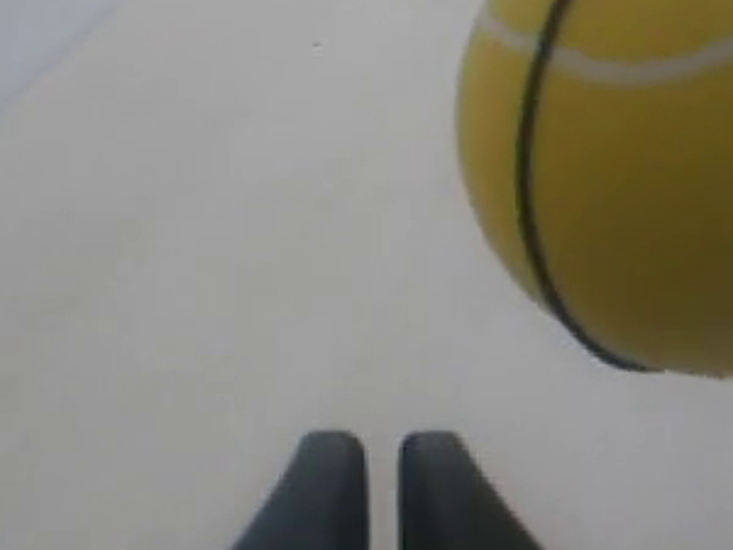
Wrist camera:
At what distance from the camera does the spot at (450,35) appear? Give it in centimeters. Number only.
64.8
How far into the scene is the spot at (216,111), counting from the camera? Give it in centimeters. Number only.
63.4
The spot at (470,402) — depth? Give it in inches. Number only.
16.7
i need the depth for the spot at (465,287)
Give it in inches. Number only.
18.7
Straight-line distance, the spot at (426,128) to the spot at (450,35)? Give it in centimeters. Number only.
9.5
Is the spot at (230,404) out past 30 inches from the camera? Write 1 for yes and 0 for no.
0
